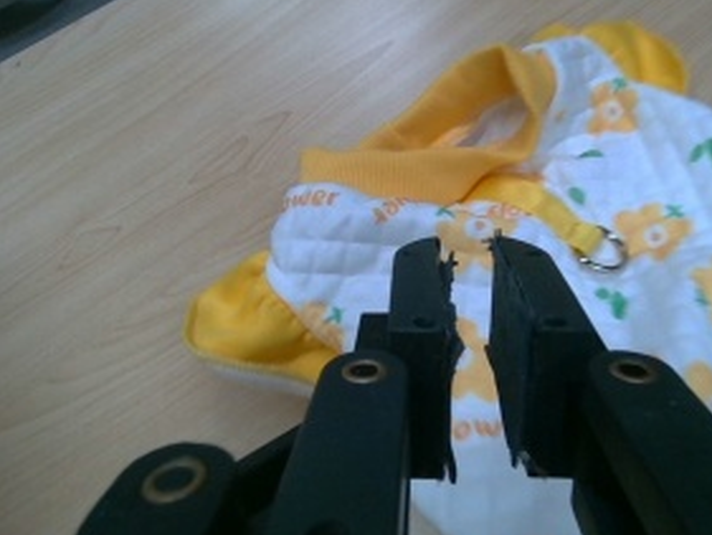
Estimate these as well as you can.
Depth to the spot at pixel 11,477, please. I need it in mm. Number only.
213
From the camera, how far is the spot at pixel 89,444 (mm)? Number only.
213
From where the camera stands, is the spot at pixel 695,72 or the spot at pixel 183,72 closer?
spot at pixel 695,72
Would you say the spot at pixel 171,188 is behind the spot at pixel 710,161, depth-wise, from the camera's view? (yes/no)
yes
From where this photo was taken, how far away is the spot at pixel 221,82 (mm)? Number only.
310
